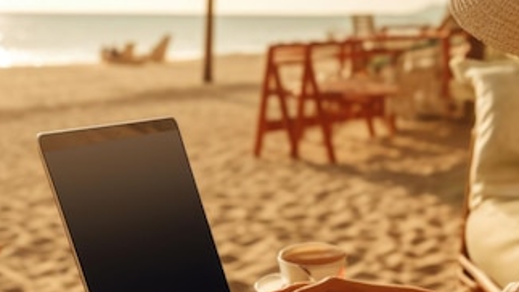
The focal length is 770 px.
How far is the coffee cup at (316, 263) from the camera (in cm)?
158.7
